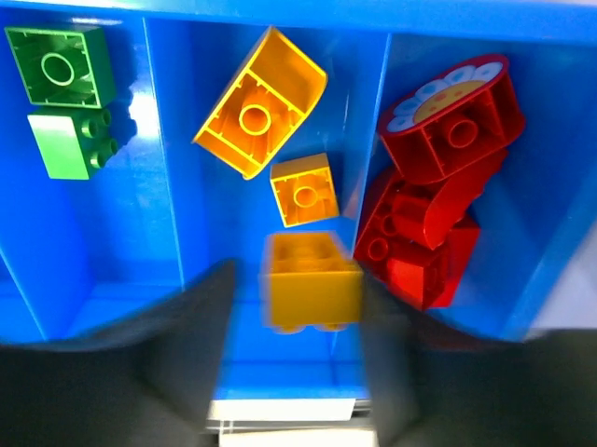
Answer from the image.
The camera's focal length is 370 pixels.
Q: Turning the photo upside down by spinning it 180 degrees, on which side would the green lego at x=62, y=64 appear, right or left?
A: right
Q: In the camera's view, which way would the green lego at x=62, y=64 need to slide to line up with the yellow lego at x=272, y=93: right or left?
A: right
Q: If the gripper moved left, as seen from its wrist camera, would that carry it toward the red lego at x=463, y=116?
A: no
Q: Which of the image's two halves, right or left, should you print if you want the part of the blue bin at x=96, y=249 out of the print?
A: right
